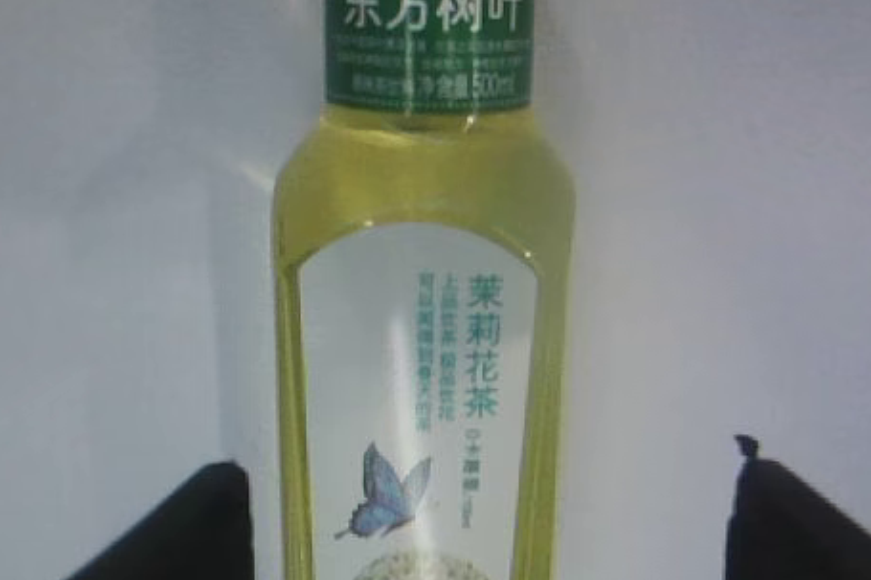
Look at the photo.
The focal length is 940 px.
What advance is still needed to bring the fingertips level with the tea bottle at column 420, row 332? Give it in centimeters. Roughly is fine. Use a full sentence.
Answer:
For the fingertips to be even with the tea bottle at column 420, row 332, the arm must advance 5 cm.
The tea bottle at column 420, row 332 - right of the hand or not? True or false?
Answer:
False.
